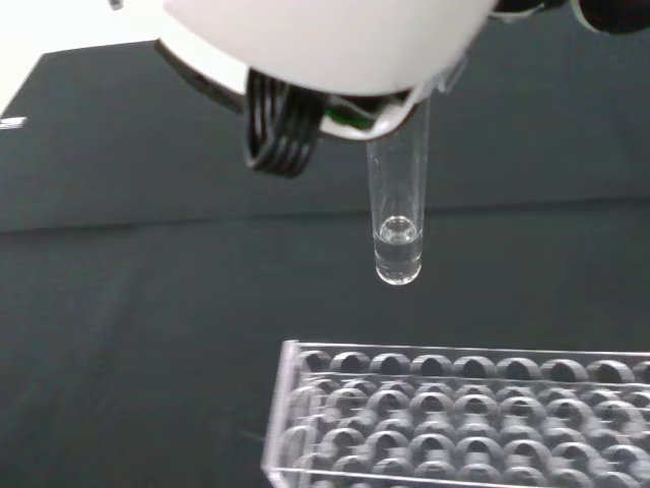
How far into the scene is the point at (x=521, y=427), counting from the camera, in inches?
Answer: 15.7 in
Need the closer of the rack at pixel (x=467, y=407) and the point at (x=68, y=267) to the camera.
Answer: the rack at pixel (x=467, y=407)
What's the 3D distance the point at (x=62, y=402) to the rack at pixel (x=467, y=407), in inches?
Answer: 11.8 in
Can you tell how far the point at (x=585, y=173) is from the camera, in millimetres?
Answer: 542 mm
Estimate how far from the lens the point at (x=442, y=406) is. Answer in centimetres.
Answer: 41.5 cm
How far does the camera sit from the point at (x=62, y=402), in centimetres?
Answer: 47.2 cm
